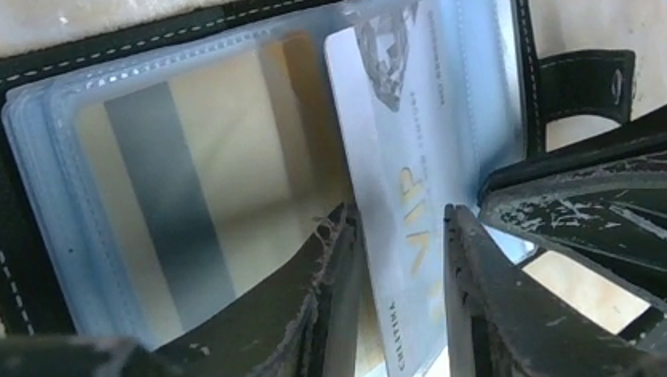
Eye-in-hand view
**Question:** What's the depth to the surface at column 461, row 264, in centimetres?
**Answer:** 12.6 centimetres

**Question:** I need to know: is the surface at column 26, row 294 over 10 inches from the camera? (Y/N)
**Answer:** N

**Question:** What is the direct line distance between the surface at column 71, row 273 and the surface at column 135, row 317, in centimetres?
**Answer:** 1.6 centimetres

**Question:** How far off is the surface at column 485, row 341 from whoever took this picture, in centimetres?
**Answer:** 9.1 centimetres

